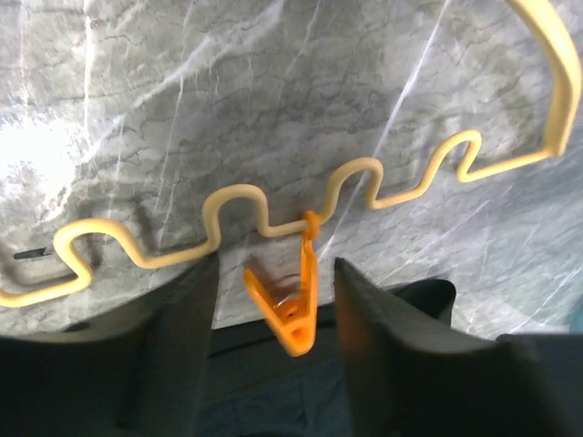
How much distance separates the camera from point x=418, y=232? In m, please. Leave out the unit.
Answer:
0.186
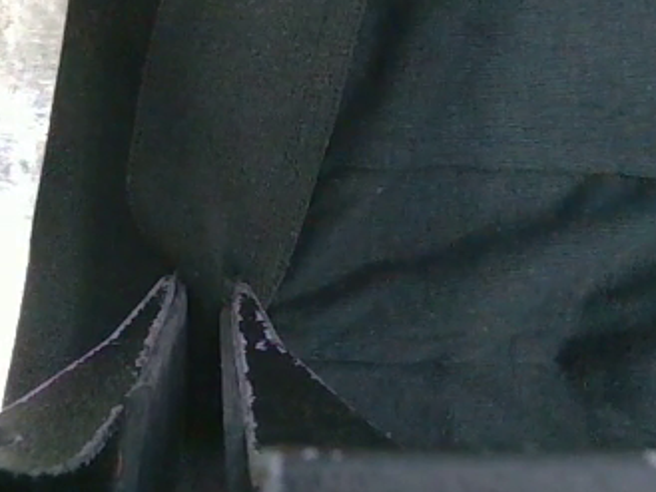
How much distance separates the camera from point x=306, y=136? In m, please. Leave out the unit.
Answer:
0.143
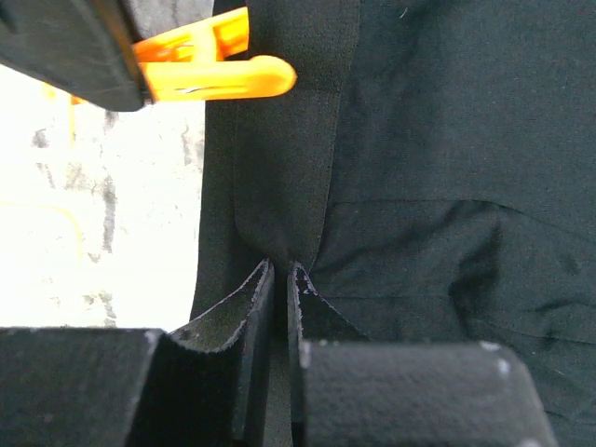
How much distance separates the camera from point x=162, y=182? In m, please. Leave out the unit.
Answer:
0.147
